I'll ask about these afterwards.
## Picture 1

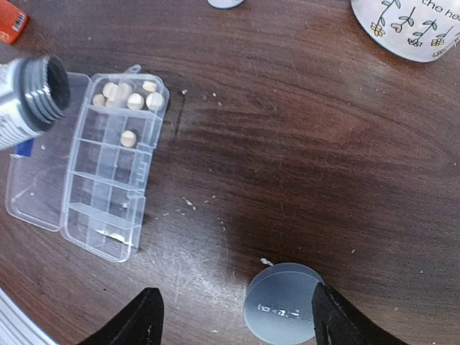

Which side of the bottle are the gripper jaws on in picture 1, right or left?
right
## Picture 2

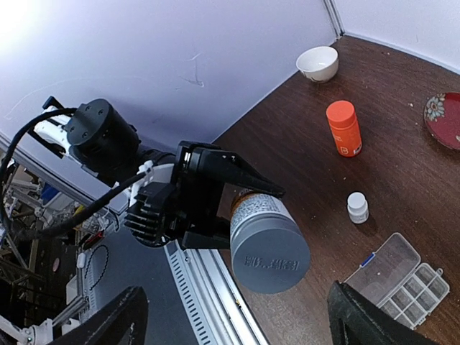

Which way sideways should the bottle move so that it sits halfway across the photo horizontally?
left
